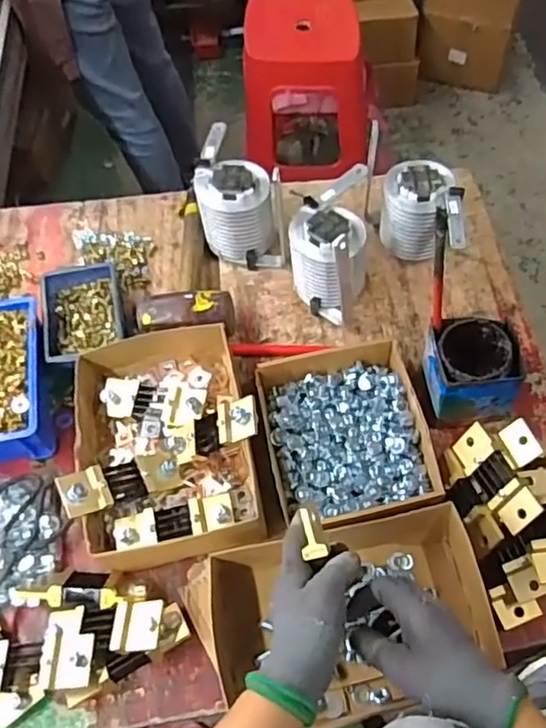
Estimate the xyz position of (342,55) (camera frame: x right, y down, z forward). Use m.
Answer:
(0.189, -0.778, 1.626)

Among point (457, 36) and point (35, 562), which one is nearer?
point (35, 562)

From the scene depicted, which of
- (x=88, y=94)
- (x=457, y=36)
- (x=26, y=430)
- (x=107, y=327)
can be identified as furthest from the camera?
(x=457, y=36)

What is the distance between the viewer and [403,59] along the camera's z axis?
2.156 metres

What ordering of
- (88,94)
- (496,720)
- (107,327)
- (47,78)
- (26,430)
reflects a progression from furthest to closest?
(47,78)
(88,94)
(107,327)
(26,430)
(496,720)

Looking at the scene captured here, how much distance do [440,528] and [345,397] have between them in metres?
0.201

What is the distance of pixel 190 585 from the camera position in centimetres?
66.0

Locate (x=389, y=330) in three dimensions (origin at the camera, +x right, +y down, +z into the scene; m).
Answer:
(0.162, -0.044, 0.825)

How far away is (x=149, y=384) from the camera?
793 millimetres

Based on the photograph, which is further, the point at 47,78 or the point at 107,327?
the point at 47,78

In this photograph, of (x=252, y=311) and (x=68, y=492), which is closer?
(x=68, y=492)

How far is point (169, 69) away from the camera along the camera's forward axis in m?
1.781

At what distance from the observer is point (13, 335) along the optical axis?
79.2cm

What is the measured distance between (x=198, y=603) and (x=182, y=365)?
0.298 metres

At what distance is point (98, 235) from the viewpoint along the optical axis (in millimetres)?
952

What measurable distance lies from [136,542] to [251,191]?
462mm

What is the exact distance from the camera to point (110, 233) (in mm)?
943

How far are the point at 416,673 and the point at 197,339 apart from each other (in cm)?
49.6

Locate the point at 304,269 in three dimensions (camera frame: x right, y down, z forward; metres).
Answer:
(0.045, -0.118, 0.799)

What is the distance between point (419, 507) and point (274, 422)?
200mm

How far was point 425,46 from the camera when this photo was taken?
2.293m

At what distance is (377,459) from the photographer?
702mm

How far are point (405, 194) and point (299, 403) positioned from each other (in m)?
0.317
